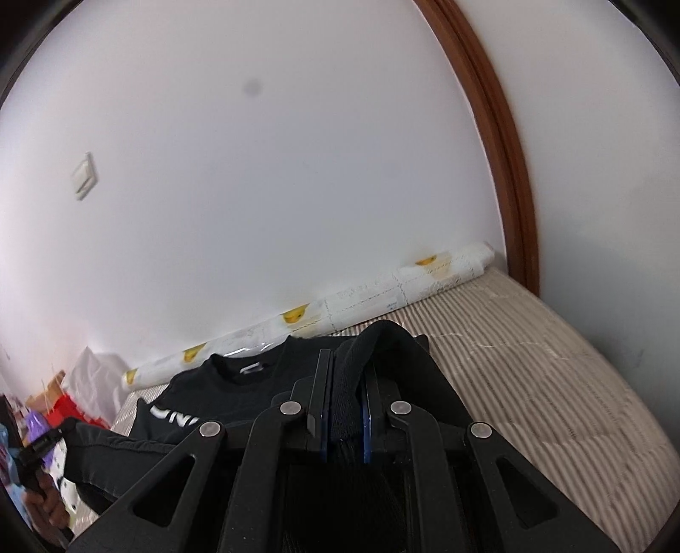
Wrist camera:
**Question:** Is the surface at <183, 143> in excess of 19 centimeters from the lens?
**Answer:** Yes

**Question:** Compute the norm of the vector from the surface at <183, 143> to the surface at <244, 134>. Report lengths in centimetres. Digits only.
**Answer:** 11.8

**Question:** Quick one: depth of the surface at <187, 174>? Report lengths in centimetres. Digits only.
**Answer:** 37.7

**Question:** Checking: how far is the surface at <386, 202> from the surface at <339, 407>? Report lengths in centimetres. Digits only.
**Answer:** 38.6

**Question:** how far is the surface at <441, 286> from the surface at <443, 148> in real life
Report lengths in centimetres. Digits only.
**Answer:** 23.8

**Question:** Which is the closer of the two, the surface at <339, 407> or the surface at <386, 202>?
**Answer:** surface at <339, 407>

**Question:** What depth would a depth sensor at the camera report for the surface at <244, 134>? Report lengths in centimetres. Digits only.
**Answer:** 35.9

